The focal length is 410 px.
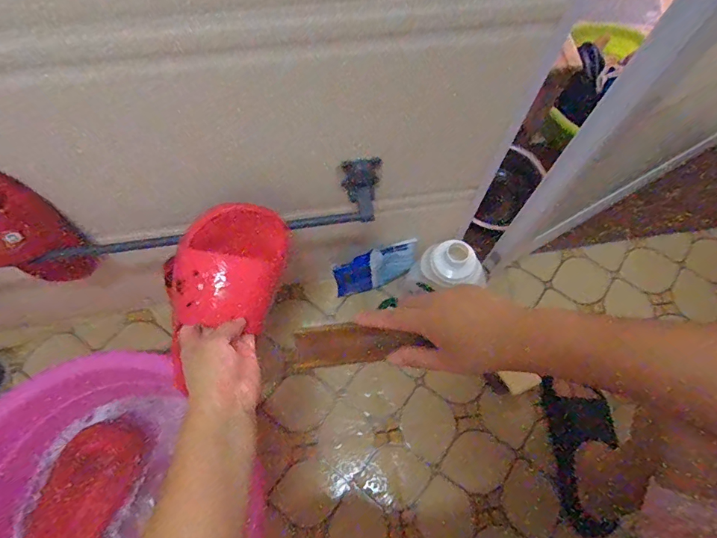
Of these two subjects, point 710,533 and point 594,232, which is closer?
point 710,533

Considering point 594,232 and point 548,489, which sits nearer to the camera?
point 548,489

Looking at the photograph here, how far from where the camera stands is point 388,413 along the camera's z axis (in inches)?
29.25

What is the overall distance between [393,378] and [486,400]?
0.552 ft

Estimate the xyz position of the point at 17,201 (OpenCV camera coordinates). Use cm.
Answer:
(-36.3, -7.2, 45.8)

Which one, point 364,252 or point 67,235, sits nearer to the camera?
point 67,235

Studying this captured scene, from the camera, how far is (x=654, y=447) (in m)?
0.624

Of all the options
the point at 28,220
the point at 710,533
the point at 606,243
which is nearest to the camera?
the point at 28,220

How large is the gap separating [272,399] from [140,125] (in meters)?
0.467

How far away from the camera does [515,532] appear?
0.655 m

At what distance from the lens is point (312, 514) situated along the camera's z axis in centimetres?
66.1

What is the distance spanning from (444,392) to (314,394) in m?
0.232

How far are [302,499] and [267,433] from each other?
0.118 m

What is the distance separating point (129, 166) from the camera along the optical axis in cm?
53.3

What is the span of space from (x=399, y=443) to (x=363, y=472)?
0.255 ft

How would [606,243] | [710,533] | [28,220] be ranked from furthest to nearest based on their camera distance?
[606,243]
[710,533]
[28,220]

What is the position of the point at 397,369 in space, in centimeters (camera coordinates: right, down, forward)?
(7.3, 18.5, 75.9)

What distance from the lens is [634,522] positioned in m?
0.614

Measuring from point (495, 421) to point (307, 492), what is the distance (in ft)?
1.115

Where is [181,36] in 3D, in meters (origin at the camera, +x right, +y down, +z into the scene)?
(-0.199, -0.261, 0.475)

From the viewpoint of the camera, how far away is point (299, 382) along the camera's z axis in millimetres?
746

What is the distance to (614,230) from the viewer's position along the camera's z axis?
0.770m

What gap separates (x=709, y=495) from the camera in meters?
0.583
